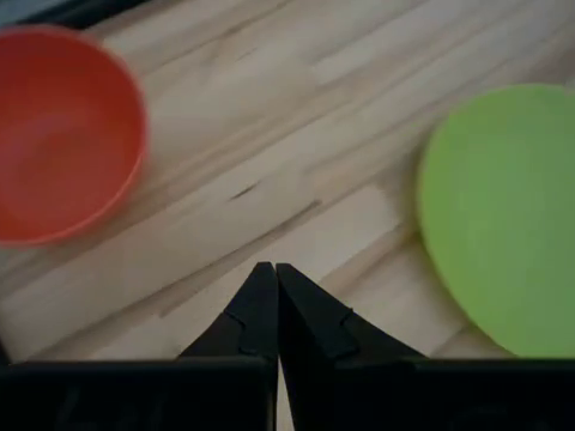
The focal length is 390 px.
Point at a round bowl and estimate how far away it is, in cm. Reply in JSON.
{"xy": [20, 133], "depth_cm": 31.7}
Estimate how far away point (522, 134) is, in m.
0.345
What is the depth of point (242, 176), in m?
0.328
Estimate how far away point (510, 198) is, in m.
0.332
